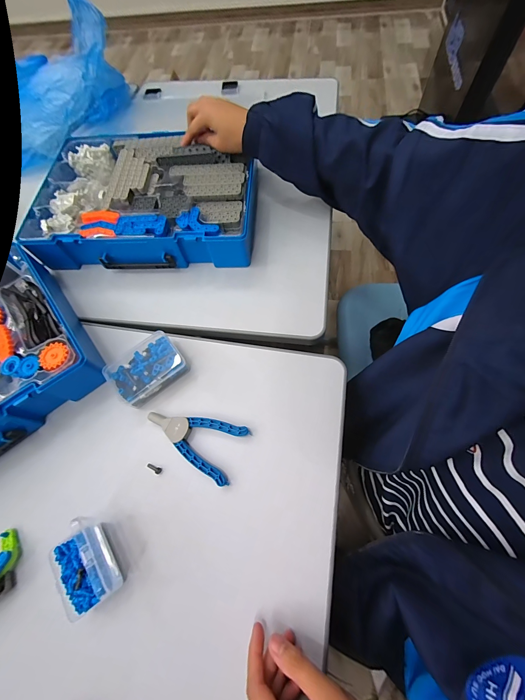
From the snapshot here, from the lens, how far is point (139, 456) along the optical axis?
35.8 centimetres

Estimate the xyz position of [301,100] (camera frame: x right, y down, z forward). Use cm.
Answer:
(5.4, -34.1, 39.4)

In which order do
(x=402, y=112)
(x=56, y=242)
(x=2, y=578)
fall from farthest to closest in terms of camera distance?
1. (x=402, y=112)
2. (x=56, y=242)
3. (x=2, y=578)

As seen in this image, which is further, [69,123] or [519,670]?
[69,123]

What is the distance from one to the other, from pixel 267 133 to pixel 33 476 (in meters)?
0.561

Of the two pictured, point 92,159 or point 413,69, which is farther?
point 413,69

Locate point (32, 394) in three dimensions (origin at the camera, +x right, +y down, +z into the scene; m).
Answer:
(-0.274, 0.054, 0.339)

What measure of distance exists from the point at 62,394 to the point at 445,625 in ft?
1.522

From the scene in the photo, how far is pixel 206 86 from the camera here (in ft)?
2.334

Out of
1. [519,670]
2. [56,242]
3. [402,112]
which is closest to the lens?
[519,670]

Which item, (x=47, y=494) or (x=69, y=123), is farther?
(x=69, y=123)

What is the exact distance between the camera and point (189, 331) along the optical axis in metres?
0.431

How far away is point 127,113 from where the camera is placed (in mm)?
717

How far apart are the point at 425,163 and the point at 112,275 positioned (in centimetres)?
46.5

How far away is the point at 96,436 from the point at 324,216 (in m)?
0.505

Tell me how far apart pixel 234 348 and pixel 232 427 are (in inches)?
4.47

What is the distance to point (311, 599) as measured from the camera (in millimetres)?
294

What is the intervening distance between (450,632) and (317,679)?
0.116 meters

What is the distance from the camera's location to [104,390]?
1.313 ft

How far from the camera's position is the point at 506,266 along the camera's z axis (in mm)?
171

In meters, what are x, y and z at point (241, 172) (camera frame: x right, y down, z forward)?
(-0.035, -0.289, 0.469)

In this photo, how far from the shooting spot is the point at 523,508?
0.171 m

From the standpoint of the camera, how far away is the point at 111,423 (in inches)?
15.08
